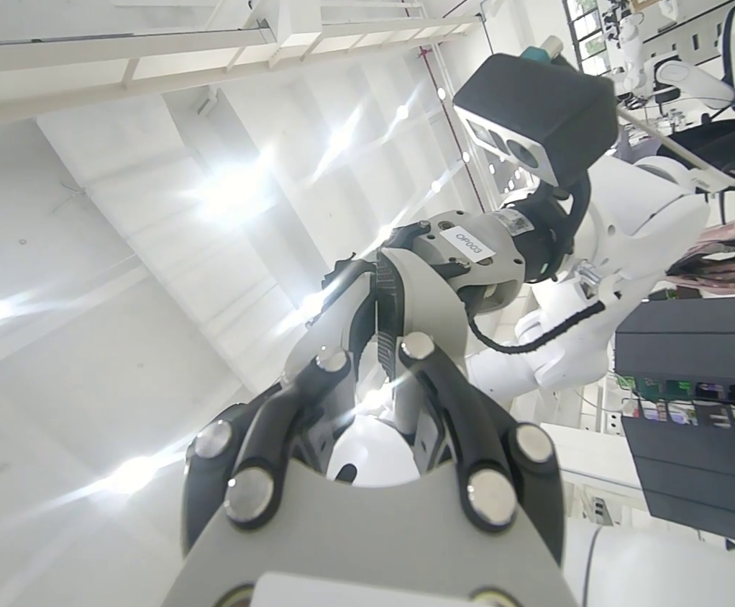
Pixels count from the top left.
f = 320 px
camera-to-spot at (317,106) distance: 17.0 ft
Distance (the spot at (10,574), the spot at (161,443)): 5.2 ft
the spot at (149,410) distance from viewpoint: 14.5 ft
farther target (the spot at (10,574), the spot at (387,138)): the spot at (387,138)
the spot at (161,443) range from camera: 14.9 ft
depth of the spot at (718,348): 11.9 ft
